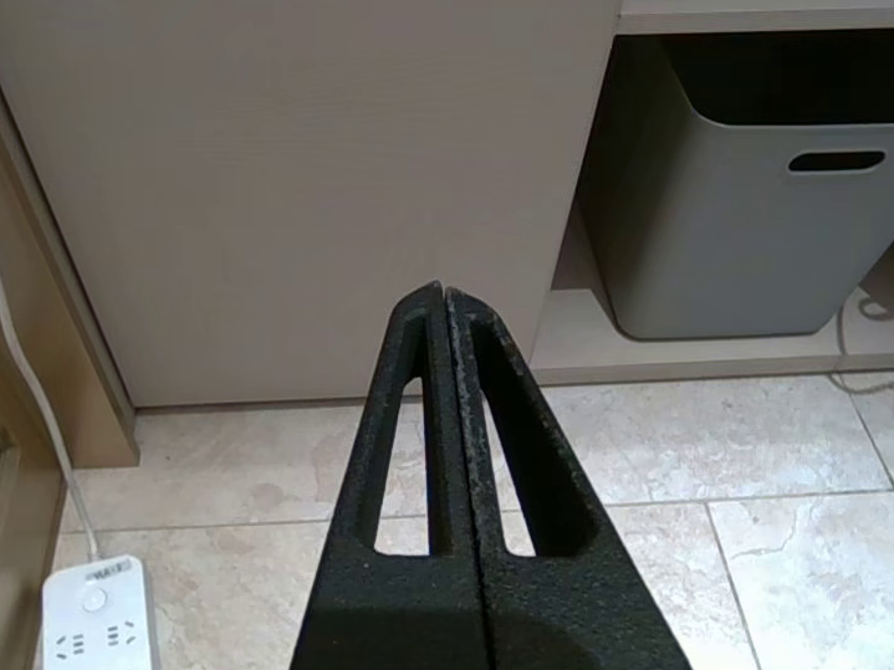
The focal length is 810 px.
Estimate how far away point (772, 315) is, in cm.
83.5
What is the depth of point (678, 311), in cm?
82.0
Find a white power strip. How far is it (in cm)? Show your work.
Pixel: (98, 661)
Opposite edges: (42, 661), (154, 659)
Span in pixels = √((154 - 42)² + (661 - 659)²) = 112 px
True span ≈ 9.5 cm
Distance = focal length × true span / span in pixels = 810 × 9.5 / 112 = 68.7 cm
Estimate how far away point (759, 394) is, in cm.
87.1
